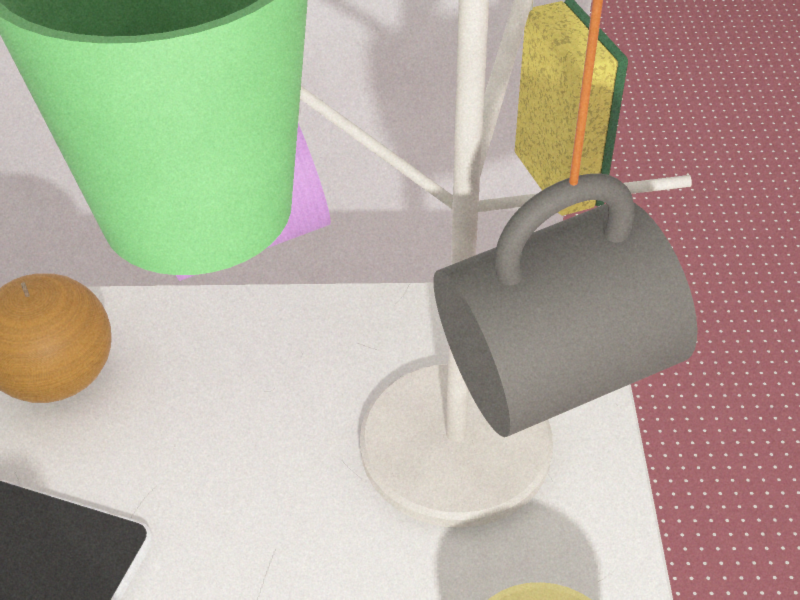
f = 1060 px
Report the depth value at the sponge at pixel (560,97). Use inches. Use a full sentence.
Looking through the camera, the sponge at pixel (560,97) is about 24 inches away.
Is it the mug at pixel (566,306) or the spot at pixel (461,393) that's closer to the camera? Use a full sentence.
In this photo, of the mug at pixel (566,306) and the spot at pixel (461,393), the one closer to the camera is the mug at pixel (566,306).
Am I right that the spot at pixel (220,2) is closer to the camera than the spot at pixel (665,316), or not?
Yes
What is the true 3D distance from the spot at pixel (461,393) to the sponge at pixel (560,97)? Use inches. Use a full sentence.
The spot at pixel (461,393) and the sponge at pixel (560,97) sit about 7 inches from each other.
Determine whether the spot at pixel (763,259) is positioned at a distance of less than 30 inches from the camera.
No
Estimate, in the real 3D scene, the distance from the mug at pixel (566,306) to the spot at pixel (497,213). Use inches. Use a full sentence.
distance from the mug at pixel (566,306) to the spot at pixel (497,213) is roughly 25 inches
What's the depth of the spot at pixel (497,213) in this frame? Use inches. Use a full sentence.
The z-distance from the camera to the spot at pixel (497,213) is 41 inches.
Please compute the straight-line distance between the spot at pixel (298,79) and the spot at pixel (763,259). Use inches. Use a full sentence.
The spot at pixel (298,79) and the spot at pixel (763,259) sit about 58 inches from each other.
